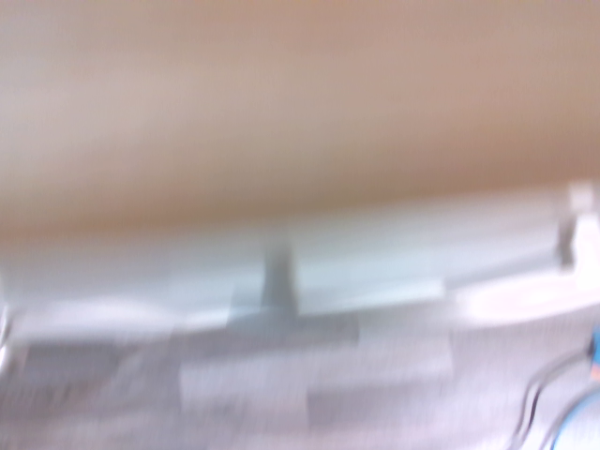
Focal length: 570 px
The surface at (184, 347) sits 36.3 inches from the camera.
The estimated depth of the surface at (410, 384) from the camera is 36.6 inches.
The estimated depth of the surface at (146, 371) from the camera is 35.9 inches.
The actual distance between the surface at (146, 371) and the surface at (52, 435) is close to 6.7 inches.
The surface at (160, 420) appears at a camera distance of 35.5 inches.
The camera depth at the surface at (192, 336) is 36.4 inches.
